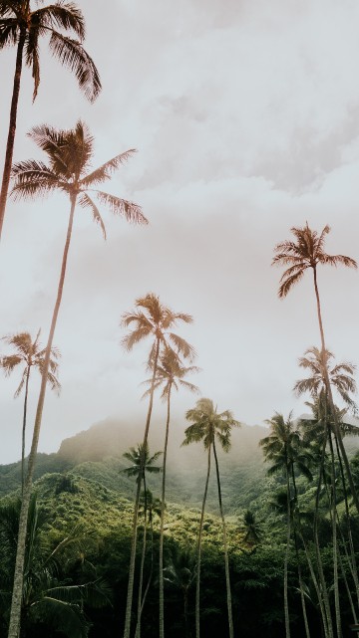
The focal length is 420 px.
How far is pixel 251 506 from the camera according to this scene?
6366cm

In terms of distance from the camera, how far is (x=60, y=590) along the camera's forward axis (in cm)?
1603

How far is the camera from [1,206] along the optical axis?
9789 millimetres

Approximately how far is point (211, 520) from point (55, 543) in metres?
24.6

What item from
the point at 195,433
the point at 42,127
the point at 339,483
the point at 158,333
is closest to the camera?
the point at 42,127

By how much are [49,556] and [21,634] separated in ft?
8.61

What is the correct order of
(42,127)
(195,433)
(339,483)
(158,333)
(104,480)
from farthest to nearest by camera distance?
1. (104,480)
2. (339,483)
3. (195,433)
4. (158,333)
5. (42,127)

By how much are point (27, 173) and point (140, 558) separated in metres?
33.9

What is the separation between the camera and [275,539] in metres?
45.1

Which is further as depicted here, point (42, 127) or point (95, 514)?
point (95, 514)

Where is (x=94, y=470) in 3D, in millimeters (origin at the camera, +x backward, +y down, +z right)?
(-73375, 26433, -14868)

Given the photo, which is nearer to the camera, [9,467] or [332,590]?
[332,590]

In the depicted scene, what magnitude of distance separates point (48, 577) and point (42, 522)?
2.11m

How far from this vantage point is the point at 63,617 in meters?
14.7

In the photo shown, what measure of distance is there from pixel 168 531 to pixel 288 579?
1299 centimetres

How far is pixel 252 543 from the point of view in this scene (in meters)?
45.2

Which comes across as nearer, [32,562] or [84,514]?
[32,562]

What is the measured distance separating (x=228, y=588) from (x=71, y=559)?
36.4 feet

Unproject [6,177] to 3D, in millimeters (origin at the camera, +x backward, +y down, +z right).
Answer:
(-9938, -3344, -4086)

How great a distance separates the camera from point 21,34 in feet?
34.6

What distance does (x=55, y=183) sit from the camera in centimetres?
1456

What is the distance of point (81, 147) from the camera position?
14.7 metres

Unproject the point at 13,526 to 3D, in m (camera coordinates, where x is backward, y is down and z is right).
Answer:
(-16.23, 8.00, -6.41)
